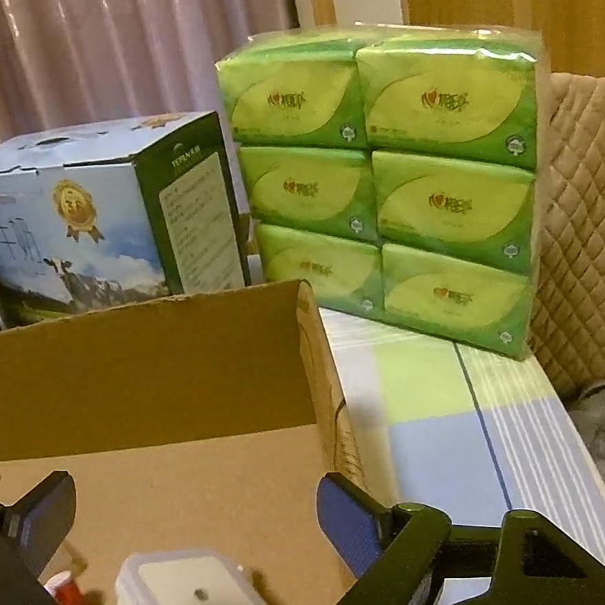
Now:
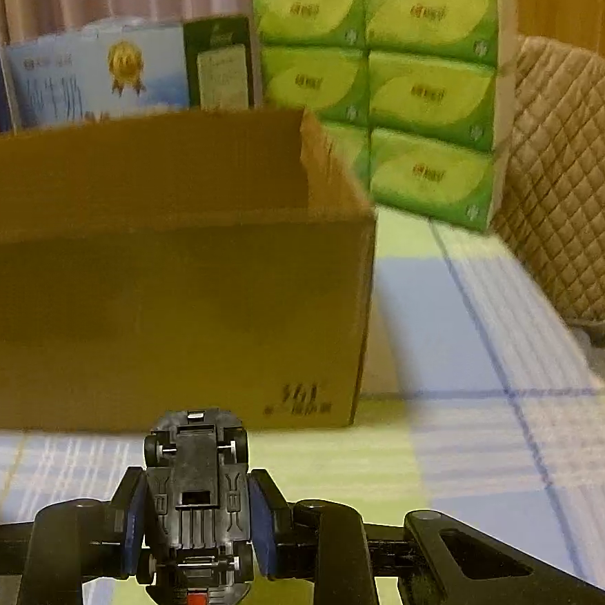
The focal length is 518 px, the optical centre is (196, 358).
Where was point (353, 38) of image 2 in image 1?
[351, 135]
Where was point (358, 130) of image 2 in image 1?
[366, 246]
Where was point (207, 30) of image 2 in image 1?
[166, 155]
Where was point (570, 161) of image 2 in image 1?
[602, 214]
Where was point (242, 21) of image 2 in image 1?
[210, 119]
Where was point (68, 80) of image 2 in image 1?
[17, 222]
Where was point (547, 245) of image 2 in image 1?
[579, 310]
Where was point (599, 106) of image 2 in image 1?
out of view
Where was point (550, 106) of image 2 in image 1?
[578, 157]
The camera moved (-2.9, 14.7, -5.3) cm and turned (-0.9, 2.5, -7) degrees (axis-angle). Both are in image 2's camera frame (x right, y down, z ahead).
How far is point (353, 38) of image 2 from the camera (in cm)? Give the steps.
Match in image 1: (351, 135)
Lens distortion: too large to triangulate
Depth by eye ≈ 41.3 cm
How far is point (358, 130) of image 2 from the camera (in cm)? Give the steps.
Match in image 1: (366, 246)
Lens distortion: too large to triangulate
Depth by eye ≈ 47.0 cm
